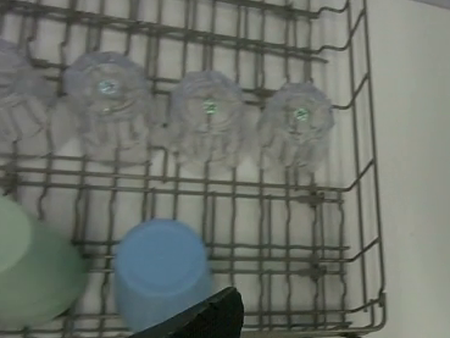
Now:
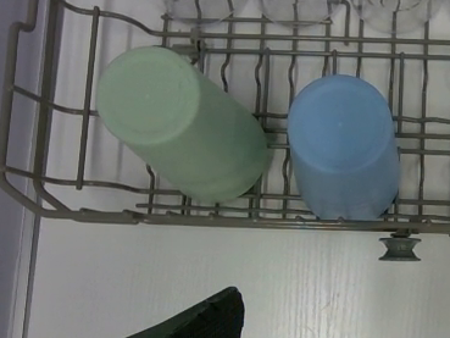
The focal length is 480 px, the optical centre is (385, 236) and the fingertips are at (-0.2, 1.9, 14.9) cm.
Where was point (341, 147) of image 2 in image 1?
[162, 275]
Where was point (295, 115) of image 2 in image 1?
[123, 250]
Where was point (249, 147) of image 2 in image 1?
[68, 272]
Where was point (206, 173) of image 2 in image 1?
[25, 300]
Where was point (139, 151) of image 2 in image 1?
out of view
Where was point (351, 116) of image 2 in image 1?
[172, 252]
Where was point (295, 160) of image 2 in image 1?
[118, 285]
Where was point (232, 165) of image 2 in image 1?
[51, 290]
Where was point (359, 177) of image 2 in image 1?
[177, 299]
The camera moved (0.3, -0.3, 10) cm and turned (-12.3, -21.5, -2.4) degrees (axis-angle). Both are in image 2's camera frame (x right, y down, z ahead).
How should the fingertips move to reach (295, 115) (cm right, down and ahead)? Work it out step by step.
In image 1: (123, 250)
Lens distortion: small, but the parallax is too slight for a reliable depth
Depth ~ 27.2 cm
Right of the camera = (x - centre x) * depth / focal length = (295 - 385) * 27.2 / 480 = -5.1 cm
Down from the camera = (y - centre y) * depth / focal length = (115 - 236) * 27.2 / 480 = -6.9 cm
From the fingertips = (right, down, depth) - fingertips = (-5.1, -6.9, 27.2) - (-0.2, 1.9, 14.9) = (-4.9, -8.8, 12.3) cm
Between the fingers? no
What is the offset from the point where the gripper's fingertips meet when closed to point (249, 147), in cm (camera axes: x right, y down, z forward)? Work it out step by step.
In image 1: (68, 272)
Lens distortion: small, but the parallax is too slight for a reliable depth
Depth ~ 36.2 cm
Right of the camera = (x - centre x) * depth / focal length = (249 - 385) * 36.2 / 480 = -10.3 cm
Down from the camera = (y - centre y) * depth / focal length = (147 - 236) * 36.2 / 480 = -6.7 cm
From the fingertips = (right, down, depth) - fingertips = (-10.3, -6.7, 36.2) - (-0.2, 1.9, 14.9) = (-10.1, -8.6, 21.3) cm
Between the fingers? no
